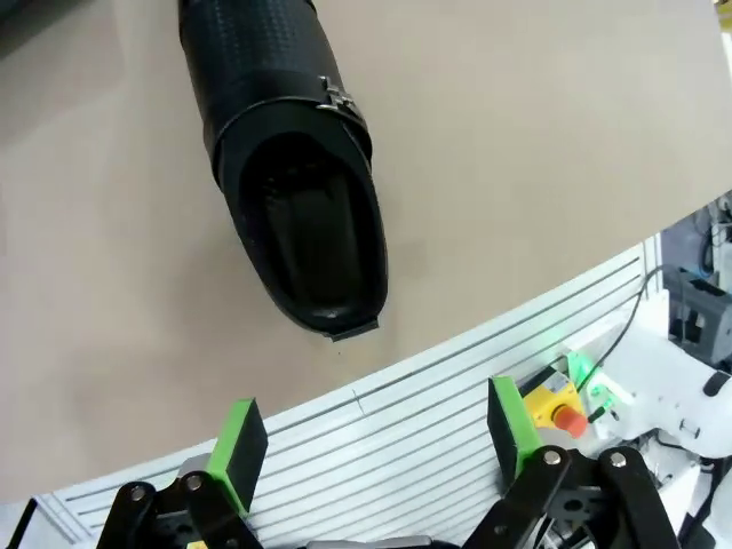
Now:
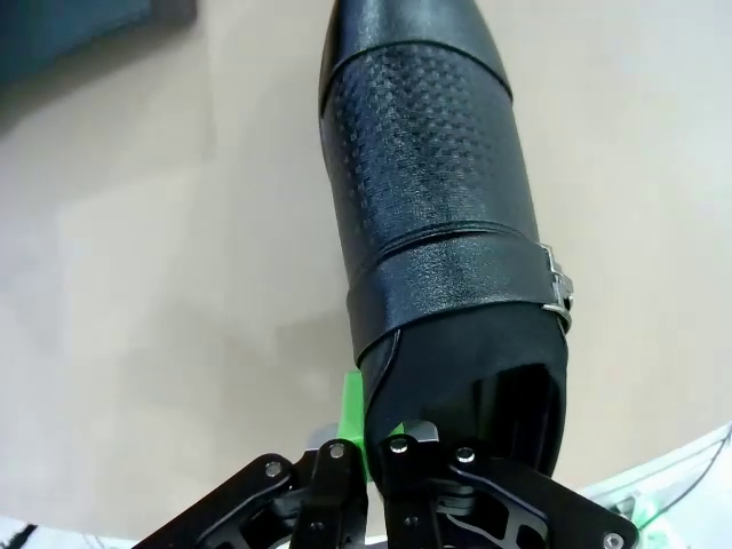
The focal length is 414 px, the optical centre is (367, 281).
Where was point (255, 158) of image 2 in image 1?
[153, 70]
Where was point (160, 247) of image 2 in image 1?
[84, 162]
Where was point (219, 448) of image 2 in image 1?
[160, 338]
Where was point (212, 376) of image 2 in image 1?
[142, 266]
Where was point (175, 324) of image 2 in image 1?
[104, 226]
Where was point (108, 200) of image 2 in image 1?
[36, 136]
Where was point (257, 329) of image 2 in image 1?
[174, 210]
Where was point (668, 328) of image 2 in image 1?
[534, 156]
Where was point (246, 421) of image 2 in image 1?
[178, 301]
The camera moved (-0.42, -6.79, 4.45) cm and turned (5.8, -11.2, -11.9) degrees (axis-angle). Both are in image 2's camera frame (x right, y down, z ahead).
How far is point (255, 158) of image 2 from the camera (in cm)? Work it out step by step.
Match in image 1: (153, 70)
Lens distortion: too large to triangulate
Estimated depth ≈ 20.8 cm
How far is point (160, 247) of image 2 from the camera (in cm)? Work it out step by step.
Match in image 1: (84, 162)
Lens distortion: too large to triangulate
Estimated depth ≈ 21.8 cm
